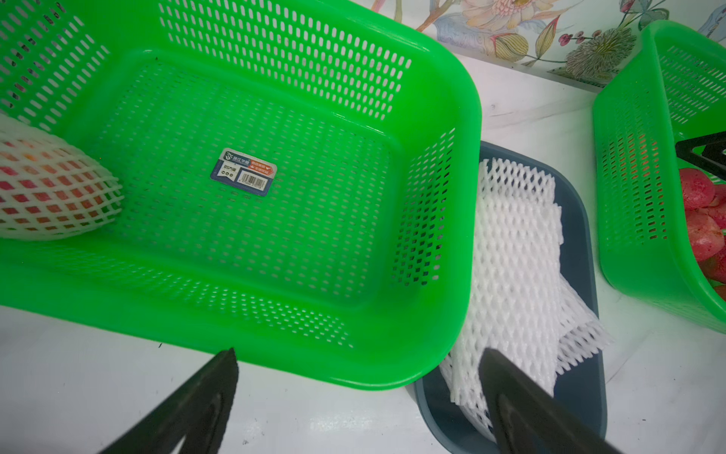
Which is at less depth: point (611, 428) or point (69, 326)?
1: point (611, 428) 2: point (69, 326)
2
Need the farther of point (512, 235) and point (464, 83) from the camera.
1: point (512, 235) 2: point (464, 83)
2
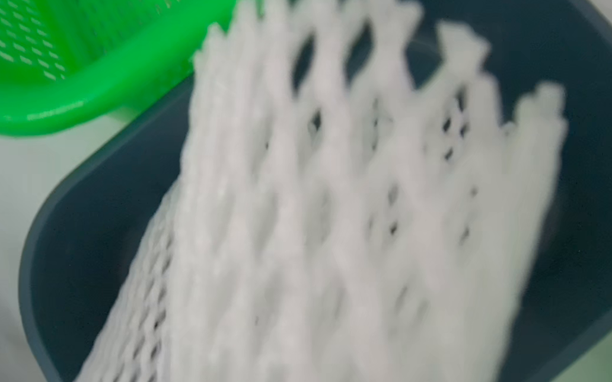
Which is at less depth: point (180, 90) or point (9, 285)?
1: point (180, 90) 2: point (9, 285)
1
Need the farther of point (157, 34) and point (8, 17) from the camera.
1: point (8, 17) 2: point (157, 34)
1
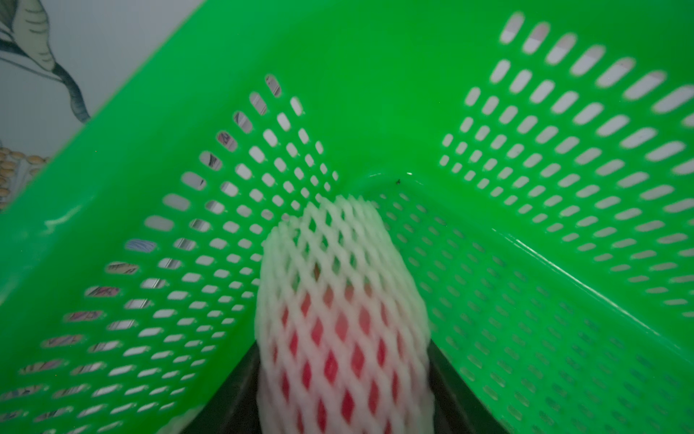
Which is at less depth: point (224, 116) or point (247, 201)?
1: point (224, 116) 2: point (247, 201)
1
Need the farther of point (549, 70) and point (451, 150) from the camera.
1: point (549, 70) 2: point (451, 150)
2
